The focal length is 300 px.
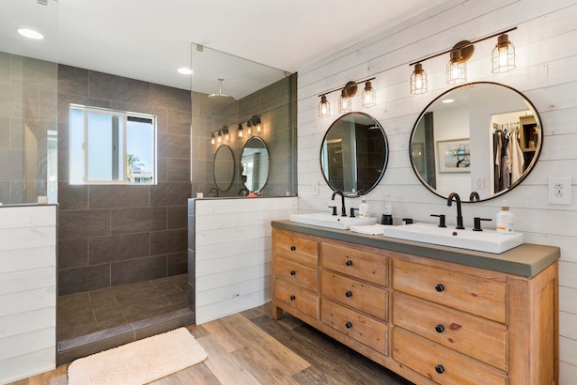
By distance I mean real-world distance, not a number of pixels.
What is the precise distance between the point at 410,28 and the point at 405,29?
0.04 metres

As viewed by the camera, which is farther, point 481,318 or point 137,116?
point 137,116

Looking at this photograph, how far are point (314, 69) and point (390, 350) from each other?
2.54m

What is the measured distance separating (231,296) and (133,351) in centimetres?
88

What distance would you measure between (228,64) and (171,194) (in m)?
1.77

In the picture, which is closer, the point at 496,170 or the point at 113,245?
the point at 496,170

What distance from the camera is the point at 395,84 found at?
228 centimetres

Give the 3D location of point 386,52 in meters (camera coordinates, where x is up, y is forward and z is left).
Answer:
(1.11, 2.33, -0.78)

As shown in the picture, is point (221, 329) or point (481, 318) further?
point (221, 329)

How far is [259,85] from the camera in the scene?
10.3 feet

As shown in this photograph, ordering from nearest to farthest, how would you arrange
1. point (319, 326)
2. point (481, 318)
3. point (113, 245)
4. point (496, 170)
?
1. point (481, 318)
2. point (496, 170)
3. point (319, 326)
4. point (113, 245)

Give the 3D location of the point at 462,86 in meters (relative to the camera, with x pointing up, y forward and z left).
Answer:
(0.68, 1.91, -1.13)

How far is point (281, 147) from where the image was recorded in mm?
3203

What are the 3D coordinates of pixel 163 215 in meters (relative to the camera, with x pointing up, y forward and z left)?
(-0.28, 3.66, 1.55)

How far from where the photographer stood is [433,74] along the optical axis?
2.05 metres

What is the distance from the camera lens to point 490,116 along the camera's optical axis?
1.81 metres

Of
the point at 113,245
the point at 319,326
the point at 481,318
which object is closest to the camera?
the point at 481,318

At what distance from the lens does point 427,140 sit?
6.90 feet

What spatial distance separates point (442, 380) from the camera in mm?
1522

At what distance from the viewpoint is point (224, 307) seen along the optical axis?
2728mm

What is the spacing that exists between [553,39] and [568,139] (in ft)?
1.78

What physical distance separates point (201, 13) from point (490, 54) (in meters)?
1.96

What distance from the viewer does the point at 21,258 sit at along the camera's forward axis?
1887 mm
